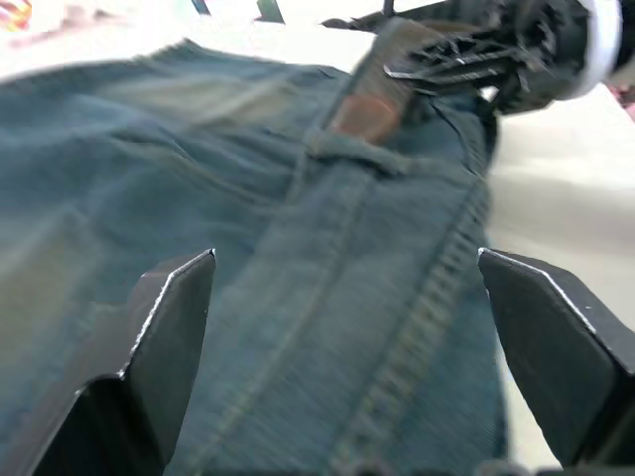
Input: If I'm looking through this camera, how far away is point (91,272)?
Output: 6.8 inches
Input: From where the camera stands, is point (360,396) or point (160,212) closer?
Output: Point (360,396)
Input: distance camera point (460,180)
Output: 7.5 inches
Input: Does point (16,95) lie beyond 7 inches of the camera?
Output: Yep
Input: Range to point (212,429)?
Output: 4.7 inches
